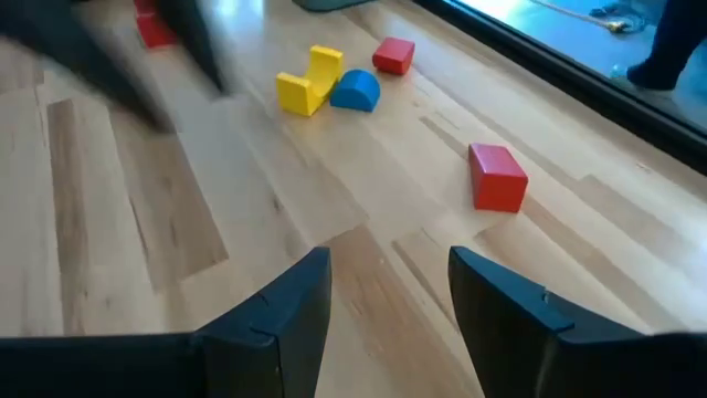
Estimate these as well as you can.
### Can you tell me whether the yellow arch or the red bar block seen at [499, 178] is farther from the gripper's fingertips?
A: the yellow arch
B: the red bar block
A: the yellow arch

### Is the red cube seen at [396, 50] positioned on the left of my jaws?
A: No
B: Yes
A: No

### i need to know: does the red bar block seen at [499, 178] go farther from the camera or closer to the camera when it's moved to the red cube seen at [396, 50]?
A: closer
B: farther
B: farther

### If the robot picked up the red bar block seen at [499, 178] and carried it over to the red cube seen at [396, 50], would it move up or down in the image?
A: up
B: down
A: up

